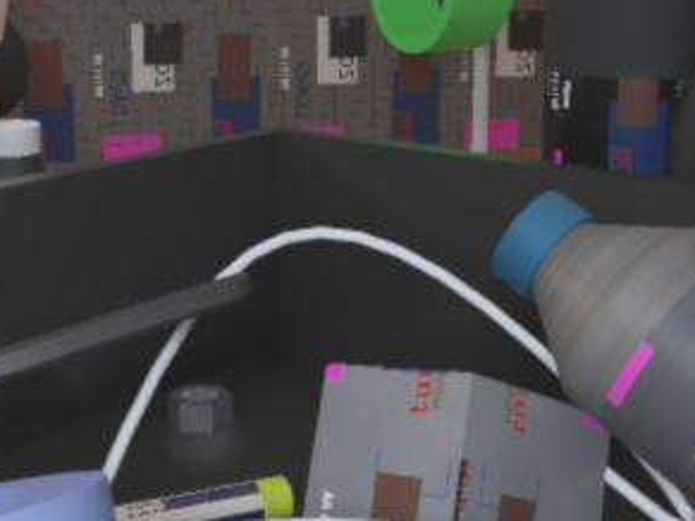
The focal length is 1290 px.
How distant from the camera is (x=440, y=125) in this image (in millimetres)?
1255

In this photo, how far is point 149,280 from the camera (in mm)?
607

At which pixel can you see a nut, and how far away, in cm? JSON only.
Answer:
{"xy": [199, 407], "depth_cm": 57.8}

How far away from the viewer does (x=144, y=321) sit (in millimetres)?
349

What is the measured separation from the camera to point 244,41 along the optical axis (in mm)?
1186

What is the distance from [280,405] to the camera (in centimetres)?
61.6

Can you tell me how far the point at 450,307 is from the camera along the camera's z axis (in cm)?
62.0

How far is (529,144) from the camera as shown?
1.283 metres

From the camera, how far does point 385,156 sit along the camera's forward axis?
62.5 centimetres
